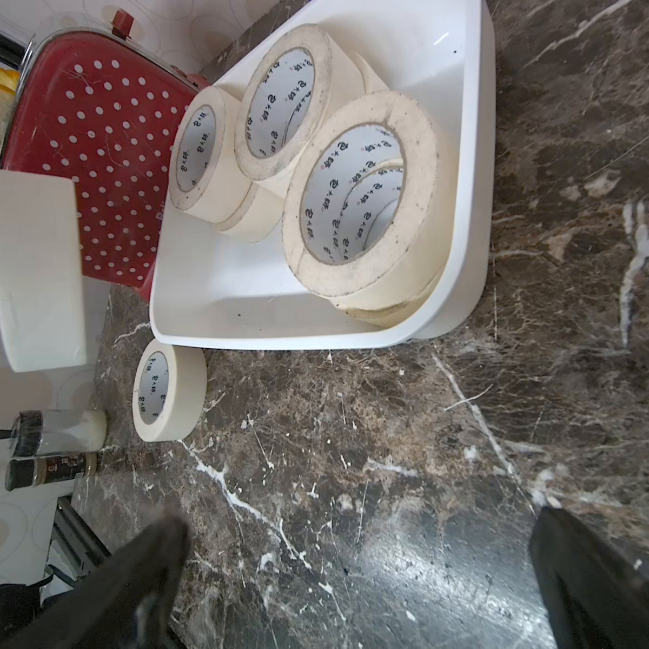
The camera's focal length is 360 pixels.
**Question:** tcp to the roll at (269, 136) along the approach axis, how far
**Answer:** ~287 millimeters

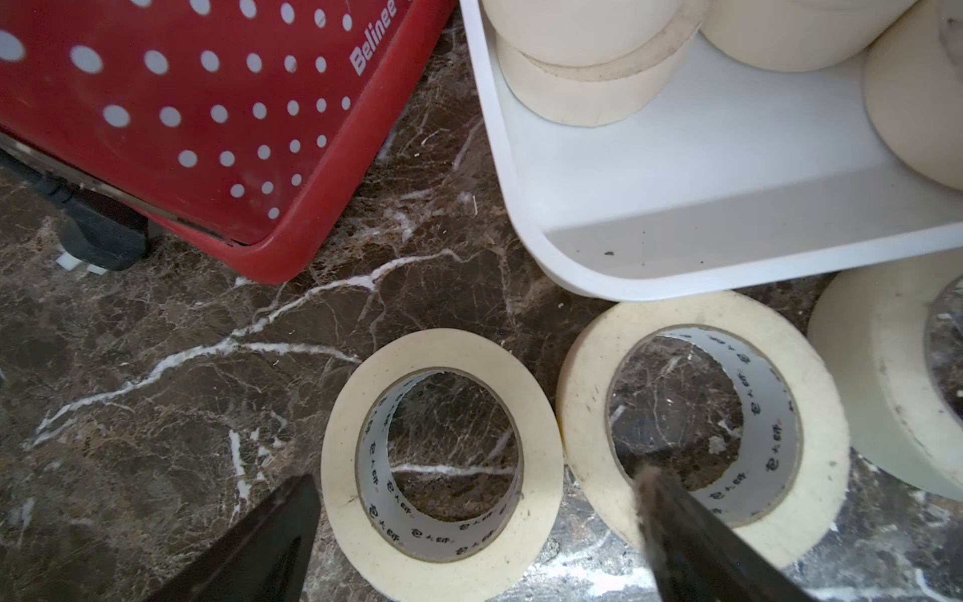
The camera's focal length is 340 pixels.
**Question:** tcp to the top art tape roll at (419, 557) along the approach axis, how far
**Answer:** ~24 millimeters

